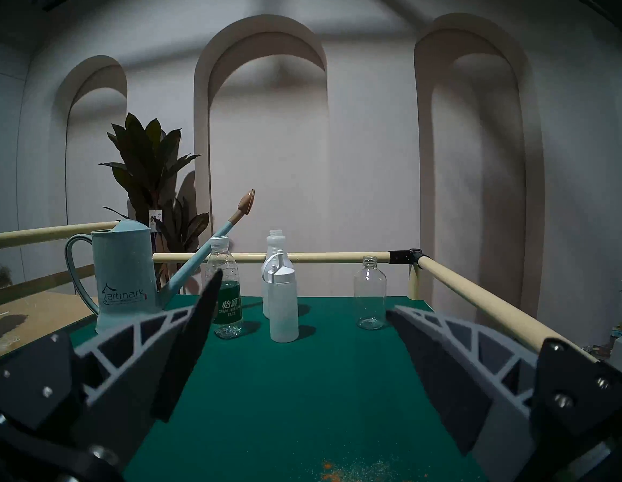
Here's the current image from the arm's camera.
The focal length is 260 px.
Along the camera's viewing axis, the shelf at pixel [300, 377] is 0.36 m out.
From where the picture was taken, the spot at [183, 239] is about 1.48 m away.
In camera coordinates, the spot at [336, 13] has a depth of 1.34 m.
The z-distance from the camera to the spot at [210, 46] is 1.43 m.
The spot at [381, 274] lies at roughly 0.50 m from the camera.
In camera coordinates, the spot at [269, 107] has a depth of 1.61 m.
